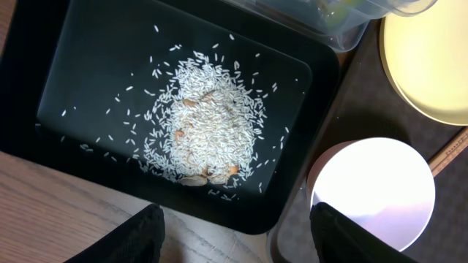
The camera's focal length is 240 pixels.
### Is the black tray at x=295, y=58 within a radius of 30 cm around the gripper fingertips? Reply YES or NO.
YES

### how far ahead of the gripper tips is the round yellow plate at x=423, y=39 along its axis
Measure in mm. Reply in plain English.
The approach-axis offset between the TCP and the round yellow plate at x=423, y=39 is 195 mm.

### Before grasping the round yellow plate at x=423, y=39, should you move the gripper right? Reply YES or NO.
YES

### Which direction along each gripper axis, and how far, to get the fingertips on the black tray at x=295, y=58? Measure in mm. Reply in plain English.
The fingertips will meet the black tray at x=295, y=58 after a gripper-frame move of 61 mm to the right, 34 mm up and 181 mm forward.

